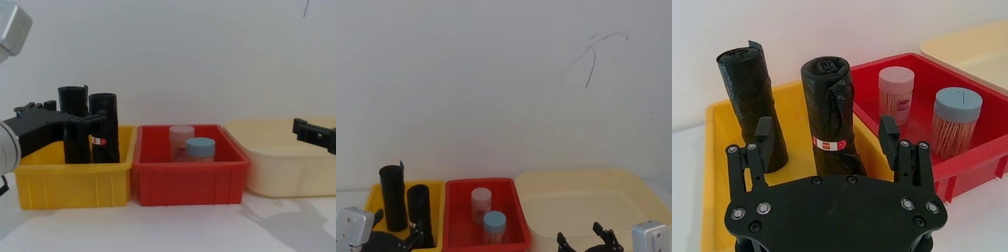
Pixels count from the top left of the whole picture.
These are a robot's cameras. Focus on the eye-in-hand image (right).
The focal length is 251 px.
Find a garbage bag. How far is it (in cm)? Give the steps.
Position in the image: (830, 114)
Edges: (809, 121), (852, 114)
Size in pixels = √((852 - 809)² + (121 - 114)²) = 44 px
True size ≈ 4.0 cm
Distance = focal length × true size / size in pixels = 251 × 4.0 / 44 = 22.8 cm
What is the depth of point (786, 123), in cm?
41.1
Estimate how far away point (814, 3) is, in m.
0.433
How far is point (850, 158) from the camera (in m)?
0.246
